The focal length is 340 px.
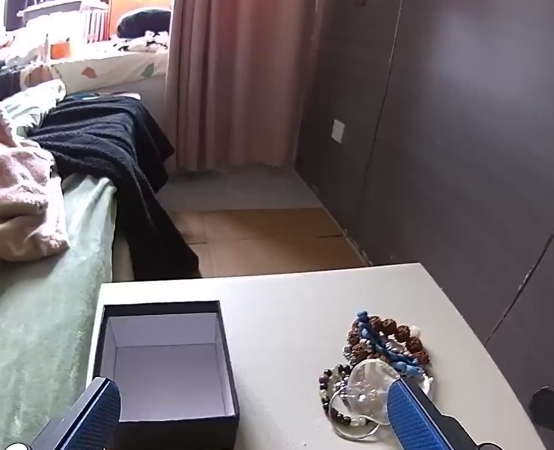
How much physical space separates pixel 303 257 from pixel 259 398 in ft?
3.150

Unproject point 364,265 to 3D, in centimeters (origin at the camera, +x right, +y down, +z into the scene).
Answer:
(32.3, 14.3, 121.5)

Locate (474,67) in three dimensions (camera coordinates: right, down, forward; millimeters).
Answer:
(499, -420, 698)

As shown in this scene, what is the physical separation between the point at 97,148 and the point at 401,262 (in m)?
0.912

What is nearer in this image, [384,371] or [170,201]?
[384,371]

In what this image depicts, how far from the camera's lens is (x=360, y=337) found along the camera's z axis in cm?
30.2

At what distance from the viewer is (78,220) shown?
47.7 cm

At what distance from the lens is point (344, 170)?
1.372 metres

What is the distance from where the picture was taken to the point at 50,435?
2.34 inches

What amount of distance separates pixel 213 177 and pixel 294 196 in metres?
0.413

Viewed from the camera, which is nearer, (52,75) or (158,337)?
(158,337)

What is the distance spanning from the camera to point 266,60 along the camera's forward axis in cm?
148.1

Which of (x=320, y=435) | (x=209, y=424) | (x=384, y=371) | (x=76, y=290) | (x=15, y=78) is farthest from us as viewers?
(x=15, y=78)

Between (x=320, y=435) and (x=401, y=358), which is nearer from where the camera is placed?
(x=320, y=435)

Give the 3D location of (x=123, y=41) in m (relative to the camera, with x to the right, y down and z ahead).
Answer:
(-0.759, -0.993, 1.465)

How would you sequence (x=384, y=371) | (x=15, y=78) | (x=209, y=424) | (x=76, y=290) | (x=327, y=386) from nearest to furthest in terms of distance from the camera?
(x=209, y=424) → (x=384, y=371) → (x=327, y=386) → (x=76, y=290) → (x=15, y=78)

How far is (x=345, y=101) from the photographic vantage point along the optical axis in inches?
52.50

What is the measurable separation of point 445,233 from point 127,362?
83.6 cm

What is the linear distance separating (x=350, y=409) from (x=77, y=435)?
10.24 inches

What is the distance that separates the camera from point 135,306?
0.266 metres

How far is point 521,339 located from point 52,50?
2307 millimetres

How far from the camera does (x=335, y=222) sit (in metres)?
1.454

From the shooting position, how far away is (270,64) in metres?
1.493
